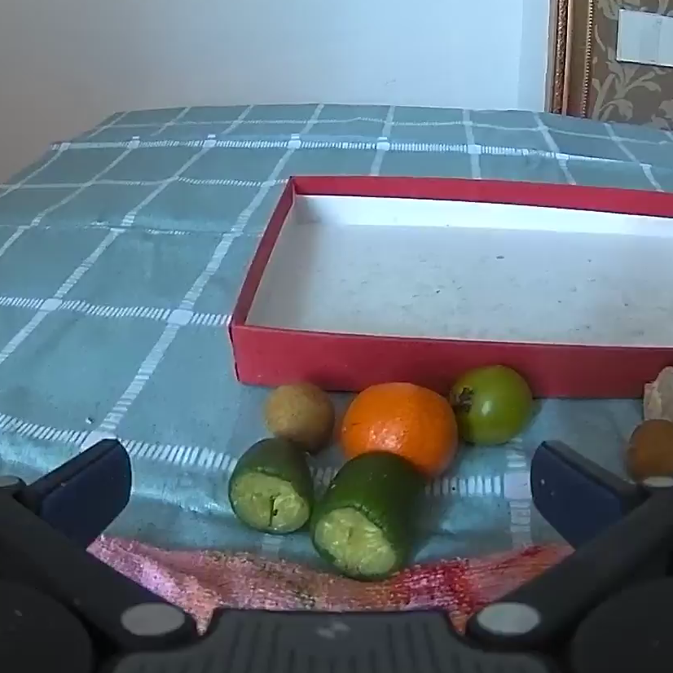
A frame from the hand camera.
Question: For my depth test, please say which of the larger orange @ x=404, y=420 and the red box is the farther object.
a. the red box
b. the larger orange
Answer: a

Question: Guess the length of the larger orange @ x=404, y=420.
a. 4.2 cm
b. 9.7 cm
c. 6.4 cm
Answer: a

